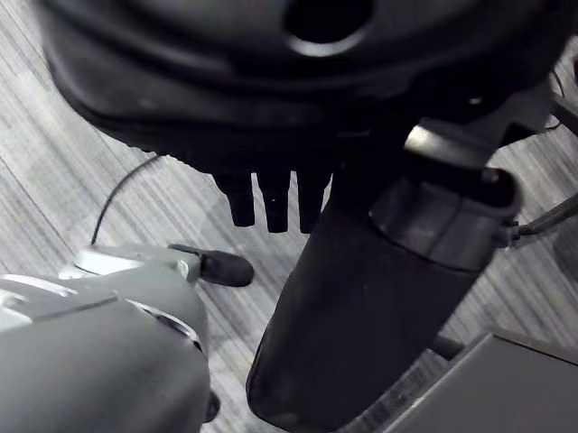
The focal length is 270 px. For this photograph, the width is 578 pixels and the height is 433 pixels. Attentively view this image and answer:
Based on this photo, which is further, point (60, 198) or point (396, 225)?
point (60, 198)

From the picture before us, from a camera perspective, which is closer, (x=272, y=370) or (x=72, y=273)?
(x=272, y=370)

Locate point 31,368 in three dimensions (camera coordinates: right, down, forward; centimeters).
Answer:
(-8.9, 4.6, 8.8)

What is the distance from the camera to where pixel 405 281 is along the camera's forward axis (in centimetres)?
7.5

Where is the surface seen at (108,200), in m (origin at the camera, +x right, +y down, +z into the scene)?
(-0.408, -0.057, 0.579)

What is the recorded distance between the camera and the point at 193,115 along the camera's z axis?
0.059 meters

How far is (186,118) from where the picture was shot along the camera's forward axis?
60mm

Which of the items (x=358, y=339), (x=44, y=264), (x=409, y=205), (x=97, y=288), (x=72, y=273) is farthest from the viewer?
(x=44, y=264)

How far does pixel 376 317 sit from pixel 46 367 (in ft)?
0.364

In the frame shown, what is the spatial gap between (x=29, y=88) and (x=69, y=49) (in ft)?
2.520

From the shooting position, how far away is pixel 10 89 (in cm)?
55.5

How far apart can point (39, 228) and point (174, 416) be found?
65.1cm

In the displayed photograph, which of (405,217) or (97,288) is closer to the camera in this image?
(405,217)

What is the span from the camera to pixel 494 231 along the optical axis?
61 mm

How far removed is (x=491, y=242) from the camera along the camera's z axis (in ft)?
0.211

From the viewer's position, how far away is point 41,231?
55.9 cm

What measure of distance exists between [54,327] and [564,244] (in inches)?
42.35

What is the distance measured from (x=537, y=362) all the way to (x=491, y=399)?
67mm

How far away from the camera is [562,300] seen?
0.781m

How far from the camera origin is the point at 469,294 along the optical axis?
28.48 inches

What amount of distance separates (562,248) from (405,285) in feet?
3.279

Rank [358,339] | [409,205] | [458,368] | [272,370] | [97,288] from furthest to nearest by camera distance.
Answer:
[458,368], [97,288], [272,370], [358,339], [409,205]

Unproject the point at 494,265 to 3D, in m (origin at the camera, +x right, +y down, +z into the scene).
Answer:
(0.509, 0.101, 0.736)
